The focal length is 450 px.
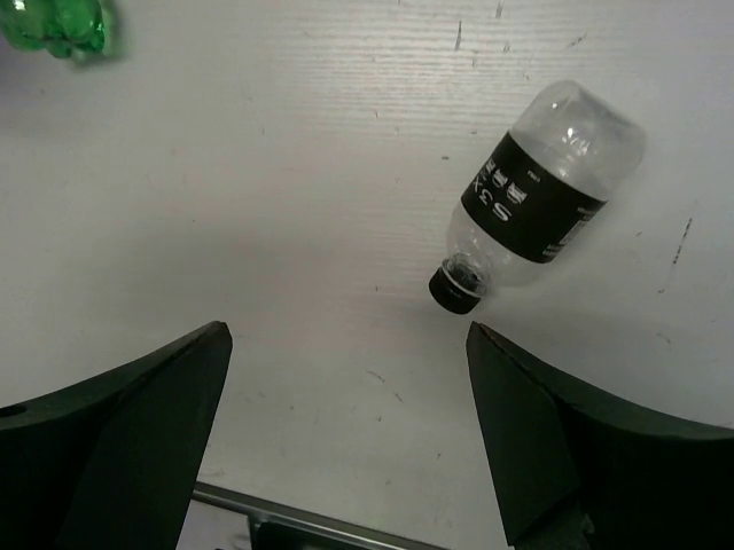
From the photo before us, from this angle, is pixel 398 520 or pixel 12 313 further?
pixel 12 313

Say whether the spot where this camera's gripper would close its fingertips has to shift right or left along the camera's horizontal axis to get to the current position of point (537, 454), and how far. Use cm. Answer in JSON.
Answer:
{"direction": "right", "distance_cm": 4.1}

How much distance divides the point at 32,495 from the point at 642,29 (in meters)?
0.301

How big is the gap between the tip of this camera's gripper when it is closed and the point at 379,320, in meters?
0.171

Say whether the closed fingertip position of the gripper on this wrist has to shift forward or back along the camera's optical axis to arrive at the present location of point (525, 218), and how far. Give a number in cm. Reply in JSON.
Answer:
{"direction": "forward", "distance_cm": 7.0}

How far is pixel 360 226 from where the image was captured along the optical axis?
1.002 feet

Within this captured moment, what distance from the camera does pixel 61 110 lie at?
13.97 inches

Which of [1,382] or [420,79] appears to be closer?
[420,79]

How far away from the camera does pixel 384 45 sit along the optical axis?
0.271m

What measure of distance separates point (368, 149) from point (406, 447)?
21.9cm

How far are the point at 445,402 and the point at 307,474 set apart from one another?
0.142 metres

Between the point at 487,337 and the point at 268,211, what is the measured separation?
23.1 centimetres

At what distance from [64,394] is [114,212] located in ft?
1.071

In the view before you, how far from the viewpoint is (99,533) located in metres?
0.080

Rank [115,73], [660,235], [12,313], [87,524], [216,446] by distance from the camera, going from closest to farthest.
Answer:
[87,524] < [660,235] < [115,73] < [216,446] < [12,313]

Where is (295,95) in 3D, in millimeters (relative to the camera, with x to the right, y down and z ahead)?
(-48, -123, 295)

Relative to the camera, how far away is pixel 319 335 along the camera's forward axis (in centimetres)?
33.7

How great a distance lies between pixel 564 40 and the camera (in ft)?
0.796

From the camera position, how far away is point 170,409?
10.5cm

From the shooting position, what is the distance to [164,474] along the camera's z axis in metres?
0.102

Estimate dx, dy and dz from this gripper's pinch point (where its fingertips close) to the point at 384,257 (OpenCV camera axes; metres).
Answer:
(0.018, -0.033, 0.156)

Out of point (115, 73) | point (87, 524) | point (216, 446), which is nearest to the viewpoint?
point (87, 524)

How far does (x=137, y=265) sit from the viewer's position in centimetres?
37.2

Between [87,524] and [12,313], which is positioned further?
[12,313]

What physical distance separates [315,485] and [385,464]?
7.0cm

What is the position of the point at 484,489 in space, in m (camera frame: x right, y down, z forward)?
(0.086, 0.153, 0.329)

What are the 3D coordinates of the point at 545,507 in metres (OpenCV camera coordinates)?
(0.034, 0.044, 0.086)
